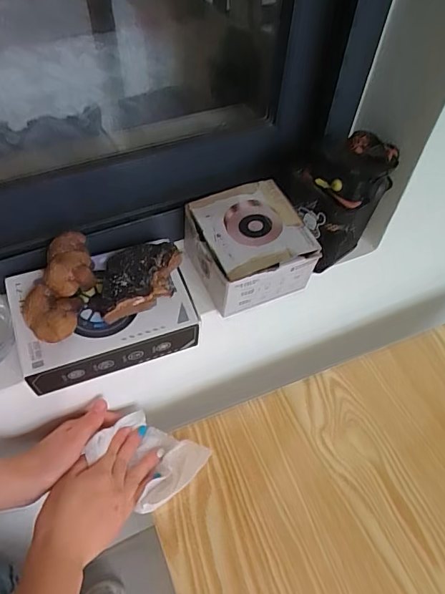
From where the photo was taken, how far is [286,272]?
0.416 meters

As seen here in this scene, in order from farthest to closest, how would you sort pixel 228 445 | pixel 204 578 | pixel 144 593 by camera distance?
pixel 144 593 > pixel 228 445 > pixel 204 578

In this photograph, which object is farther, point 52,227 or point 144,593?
point 144,593

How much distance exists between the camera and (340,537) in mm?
450

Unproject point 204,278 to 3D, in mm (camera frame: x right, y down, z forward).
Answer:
(-19, -19, 457)

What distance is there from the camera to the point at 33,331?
0.361 metres

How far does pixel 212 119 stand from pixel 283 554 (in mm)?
497

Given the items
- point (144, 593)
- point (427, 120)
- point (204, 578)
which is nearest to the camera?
point (427, 120)

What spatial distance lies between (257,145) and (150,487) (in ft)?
1.236

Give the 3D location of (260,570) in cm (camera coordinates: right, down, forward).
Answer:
(3.7, 26.6, 43.2)

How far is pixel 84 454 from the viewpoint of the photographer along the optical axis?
0.428 m

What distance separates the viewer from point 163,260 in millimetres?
385

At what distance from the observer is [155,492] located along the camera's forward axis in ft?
1.513

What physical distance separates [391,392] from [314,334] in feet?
0.402

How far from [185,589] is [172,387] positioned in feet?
0.683

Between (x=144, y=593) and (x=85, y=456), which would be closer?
(x=85, y=456)

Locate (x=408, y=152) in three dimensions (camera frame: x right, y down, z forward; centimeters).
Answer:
(17.2, -13.5, 41.1)

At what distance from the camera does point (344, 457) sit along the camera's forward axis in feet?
1.646

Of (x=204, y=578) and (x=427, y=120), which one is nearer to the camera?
(x=427, y=120)

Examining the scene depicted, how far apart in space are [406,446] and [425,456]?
0.074 feet

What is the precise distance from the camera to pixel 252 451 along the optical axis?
19.68 inches

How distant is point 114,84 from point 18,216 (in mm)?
446

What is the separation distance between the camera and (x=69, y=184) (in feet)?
1.361
